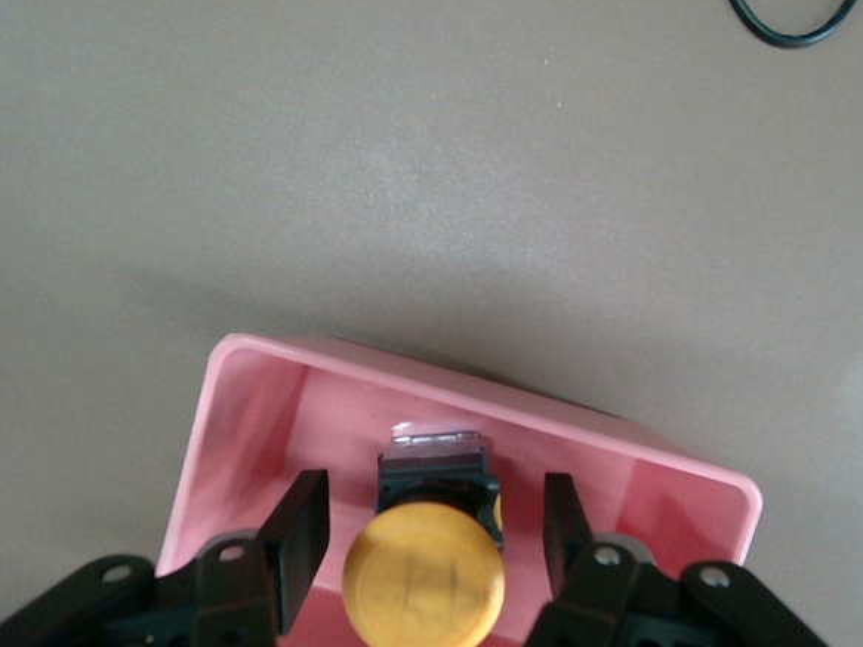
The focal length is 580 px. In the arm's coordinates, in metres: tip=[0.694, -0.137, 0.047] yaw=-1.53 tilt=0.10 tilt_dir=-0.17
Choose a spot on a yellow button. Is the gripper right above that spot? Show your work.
Yellow button: at (425, 576)
Going straight down, the gripper lands at: (439, 502)
Error right in the picture ≈ -0.002 m
Error up in the picture ≈ -0.005 m
Picture right, in the arm's axes = (cos(yaw), sin(yaw)) = (cos(-1.53), sin(-1.53)) = (0.041, -0.999)
Picture up, in the arm's axes = (-sin(yaw), cos(yaw)) = (0.999, 0.041)
Move = error right * picture right + error up * picture up = -0.002 * (0.041, -0.999) + (-0.005) * (0.999, 0.041) = (-0.005, 0.002) m
Target = tip + move = (0.694, -0.137) + (-0.005, 0.002) = (0.689, -0.135) m
Length of the move = sqrt((-0.005)^2 + 0.002^2) = 0.005 m
Lined up (within 0.02 m)? 0.005 < 0.02, so yes
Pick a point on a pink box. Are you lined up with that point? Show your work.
Pink box: at (250, 425)
Going straight down, the gripper lands at: (439, 502)
Error right in the picture ≈ -0.055 m
Error up in the picture ≈ 0.021 m
Picture right, in the arm's axes = (cos(yaw), sin(yaw)) = (cos(-1.53), sin(-1.53)) = (0.041, -0.999)
Picture up, in the arm's axes = (-sin(yaw), cos(yaw)) = (0.999, 0.041)
Move = error right * picture right + error up * picture up = -0.055 * (0.041, -0.999) + 0.021 * (0.999, 0.041) = (0.019, 0.056) m
Target = tip + move = (0.694, -0.137) + (0.019, 0.056) = (0.713, -0.081) m
Length of the move = sqrt(0.019^2 + 0.056^2) = 0.059 m
Lined up (within 0.02 m)? 0.059 >= 0.02, so no
